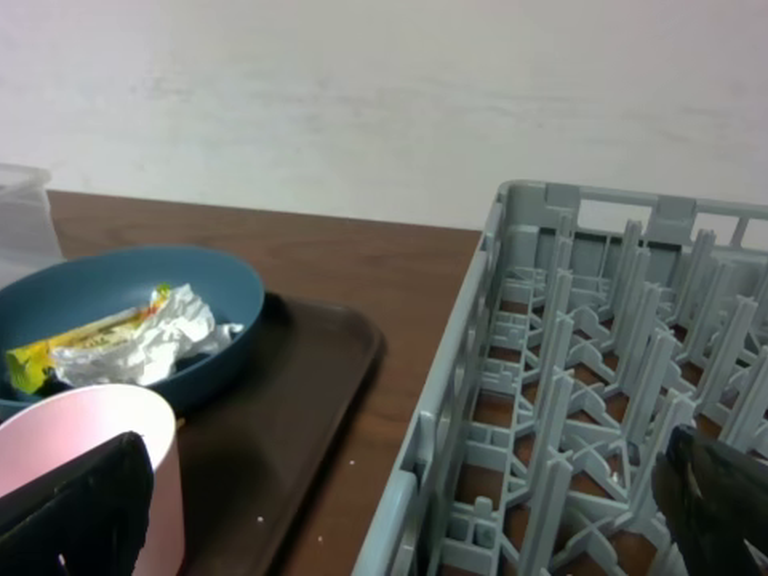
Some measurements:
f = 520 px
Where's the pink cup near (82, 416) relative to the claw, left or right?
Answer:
left
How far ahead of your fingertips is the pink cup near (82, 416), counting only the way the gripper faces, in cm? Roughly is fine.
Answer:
12cm
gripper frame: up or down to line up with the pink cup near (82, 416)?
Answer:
down
